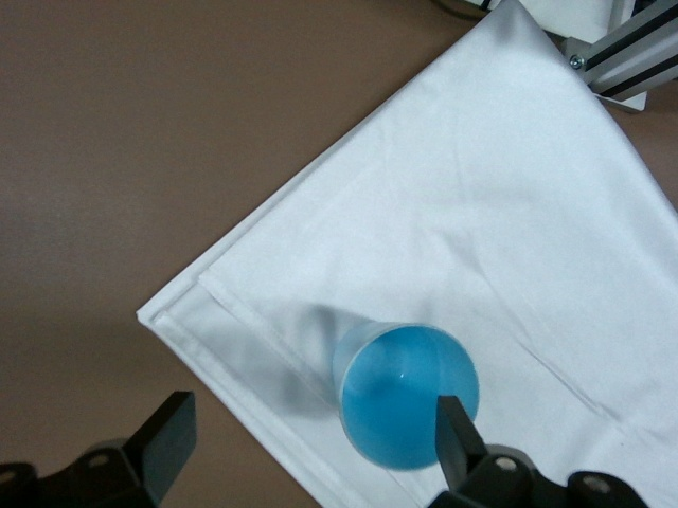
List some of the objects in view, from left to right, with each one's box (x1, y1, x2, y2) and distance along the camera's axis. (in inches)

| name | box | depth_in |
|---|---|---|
| white cloth napkin | [139, 0, 678, 508] | 11.8 |
| blue plastic cup | [333, 322, 479, 470] | 10.9 |

